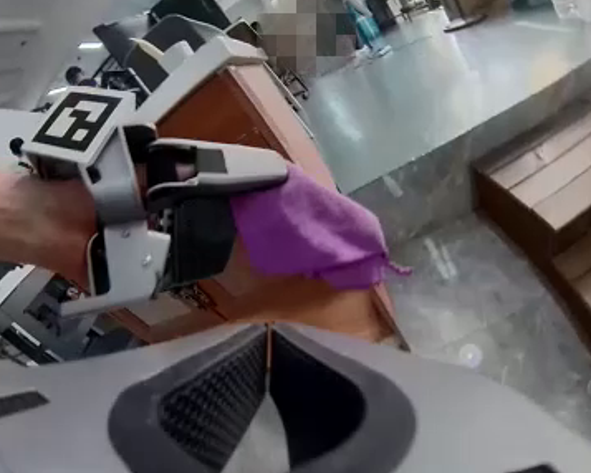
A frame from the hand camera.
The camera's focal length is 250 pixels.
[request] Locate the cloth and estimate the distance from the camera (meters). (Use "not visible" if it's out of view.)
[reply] <313, 232>, 0.205 m
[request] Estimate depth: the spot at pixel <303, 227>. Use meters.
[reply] ~0.202 m.
